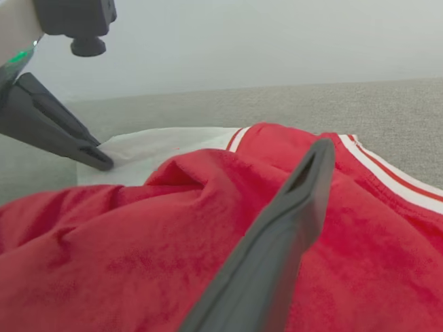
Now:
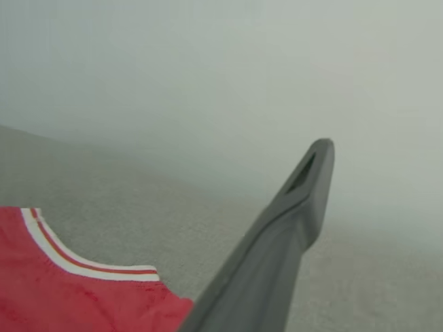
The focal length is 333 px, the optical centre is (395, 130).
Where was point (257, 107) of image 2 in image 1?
out of view
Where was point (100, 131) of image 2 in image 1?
[95, 88]
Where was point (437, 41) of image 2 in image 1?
out of view
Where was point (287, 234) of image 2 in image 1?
on the gripper
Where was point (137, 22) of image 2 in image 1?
out of view
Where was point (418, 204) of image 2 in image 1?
[436, 41]
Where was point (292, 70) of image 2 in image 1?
out of view
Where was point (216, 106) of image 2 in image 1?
[192, 12]
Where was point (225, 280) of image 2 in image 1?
on the gripper
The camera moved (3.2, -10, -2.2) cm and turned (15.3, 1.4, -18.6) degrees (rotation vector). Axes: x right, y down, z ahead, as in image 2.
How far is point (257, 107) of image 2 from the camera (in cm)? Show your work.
Same point in image 1: out of view, so can't triangulate
Depth ≈ 56.7 cm
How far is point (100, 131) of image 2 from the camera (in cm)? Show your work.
Same point in image 1: (95, 88)
Lens distortion: too large to triangulate
Depth ≈ 64.5 cm
